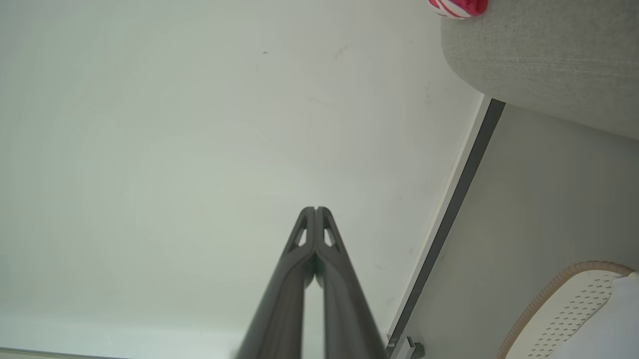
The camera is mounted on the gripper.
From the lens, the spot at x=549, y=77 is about 0.188 m away.
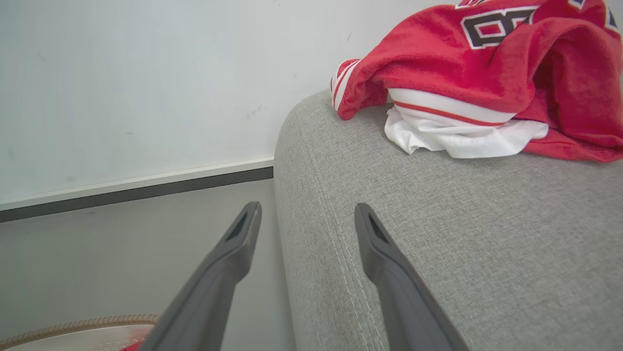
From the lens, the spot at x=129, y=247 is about 0.537 m away.
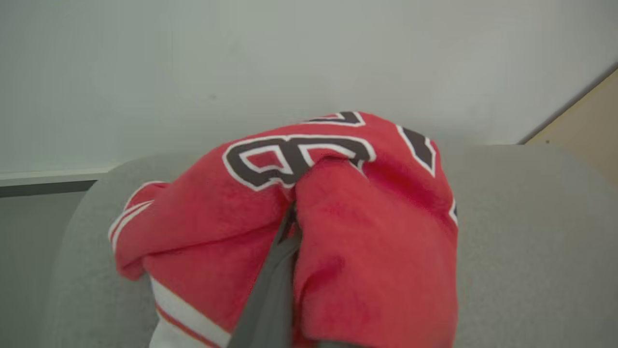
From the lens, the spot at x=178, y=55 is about 0.322 m away.
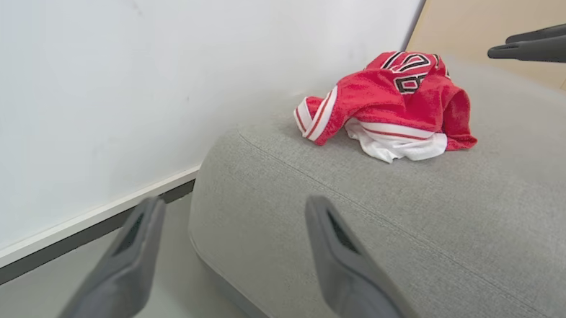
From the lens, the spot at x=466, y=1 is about 1.480 m away.
